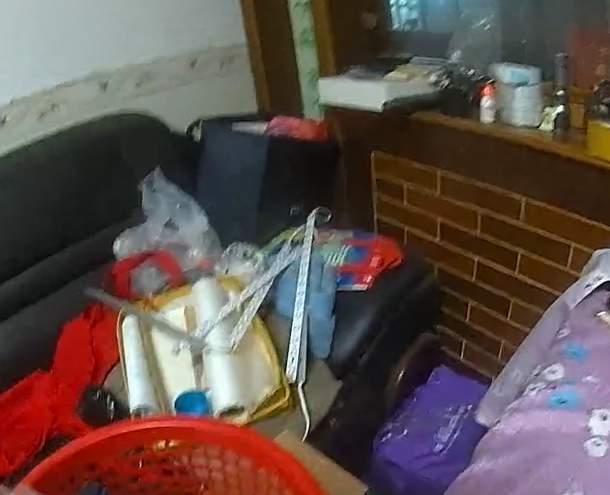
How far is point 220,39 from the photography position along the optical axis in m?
1.419

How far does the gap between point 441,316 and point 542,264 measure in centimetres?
31.5

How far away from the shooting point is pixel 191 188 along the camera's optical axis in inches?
42.76

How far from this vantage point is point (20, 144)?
1056 millimetres

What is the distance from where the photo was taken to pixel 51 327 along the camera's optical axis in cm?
88.6

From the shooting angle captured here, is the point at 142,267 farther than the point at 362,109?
No

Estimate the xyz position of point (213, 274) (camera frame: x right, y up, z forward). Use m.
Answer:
(-0.178, -0.051, 0.924)

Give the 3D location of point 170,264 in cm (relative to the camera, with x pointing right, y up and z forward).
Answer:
(-26.1, -2.8, 90.7)

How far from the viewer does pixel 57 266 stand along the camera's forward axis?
3.037 ft

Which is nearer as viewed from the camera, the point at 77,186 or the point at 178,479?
the point at 178,479

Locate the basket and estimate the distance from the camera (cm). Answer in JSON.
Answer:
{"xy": [168, 427], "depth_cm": 27.2}

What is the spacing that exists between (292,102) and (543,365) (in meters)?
1.134

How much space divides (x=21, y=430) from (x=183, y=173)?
67.0cm

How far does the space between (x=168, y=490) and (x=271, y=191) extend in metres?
0.807

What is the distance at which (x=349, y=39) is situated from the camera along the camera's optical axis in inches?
43.00

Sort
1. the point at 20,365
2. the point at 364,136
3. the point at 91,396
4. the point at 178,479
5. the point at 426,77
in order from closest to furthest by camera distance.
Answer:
the point at 178,479, the point at 91,396, the point at 20,365, the point at 426,77, the point at 364,136

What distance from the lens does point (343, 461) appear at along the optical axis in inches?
30.68

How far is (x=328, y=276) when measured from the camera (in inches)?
36.80
